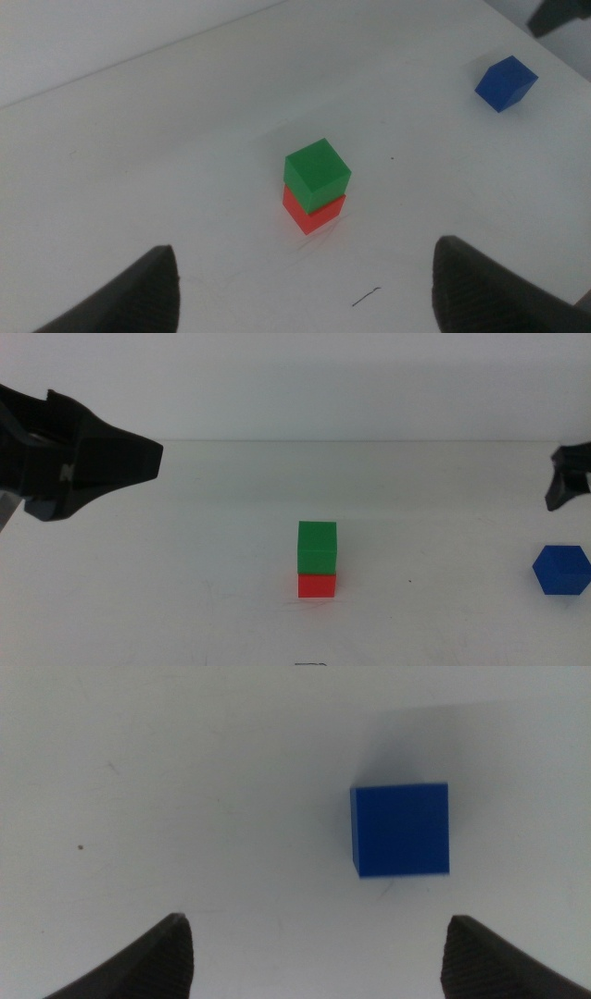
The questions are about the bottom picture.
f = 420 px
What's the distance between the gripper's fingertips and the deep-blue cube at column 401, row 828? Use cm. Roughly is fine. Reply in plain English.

The deep-blue cube at column 401, row 828 is located 13 cm from the end effector's fingertips.

